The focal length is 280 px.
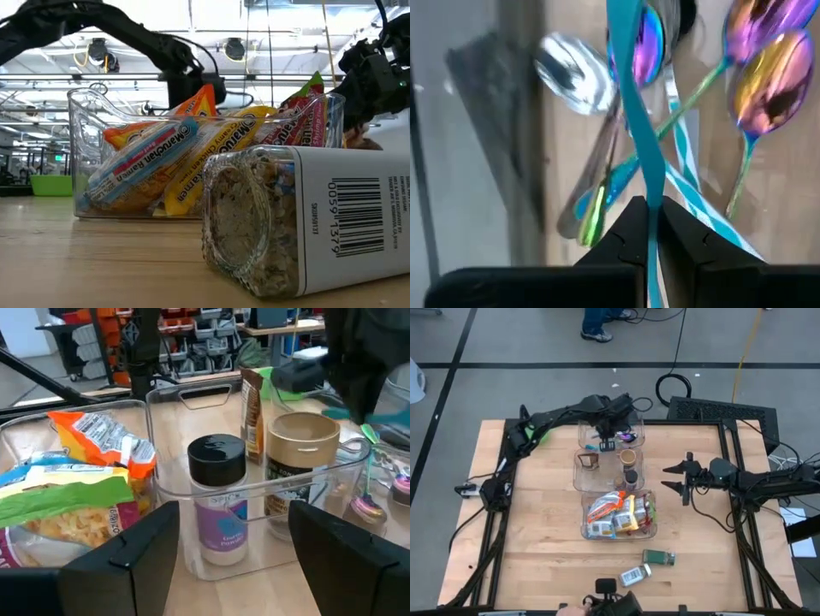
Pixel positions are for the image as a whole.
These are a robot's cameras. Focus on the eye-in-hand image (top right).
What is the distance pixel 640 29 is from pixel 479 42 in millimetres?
116

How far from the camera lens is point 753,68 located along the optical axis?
0.137 metres

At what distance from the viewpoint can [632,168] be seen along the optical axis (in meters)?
0.164

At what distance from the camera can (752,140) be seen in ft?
0.496

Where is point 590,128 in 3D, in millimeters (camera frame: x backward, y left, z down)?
(-175, 15, -16)

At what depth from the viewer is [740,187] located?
16.2cm

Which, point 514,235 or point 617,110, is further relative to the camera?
point 514,235

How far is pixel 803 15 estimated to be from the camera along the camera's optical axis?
0.124m

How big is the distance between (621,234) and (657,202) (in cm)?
2.7

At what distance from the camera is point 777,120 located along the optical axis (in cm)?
13.8

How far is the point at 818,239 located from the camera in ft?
0.515

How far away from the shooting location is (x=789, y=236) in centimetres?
16.1

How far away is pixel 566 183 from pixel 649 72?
0.092 meters

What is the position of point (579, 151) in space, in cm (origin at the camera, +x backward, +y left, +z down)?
(-18.2, 2.3, -0.1)

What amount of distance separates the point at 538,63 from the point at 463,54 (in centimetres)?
7.1

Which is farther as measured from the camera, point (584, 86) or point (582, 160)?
point (582, 160)

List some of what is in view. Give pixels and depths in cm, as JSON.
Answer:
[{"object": "teal plastic utensil", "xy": [636, 128], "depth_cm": 9.5}]

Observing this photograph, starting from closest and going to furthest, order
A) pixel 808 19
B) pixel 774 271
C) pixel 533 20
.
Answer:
pixel 774 271 < pixel 808 19 < pixel 533 20
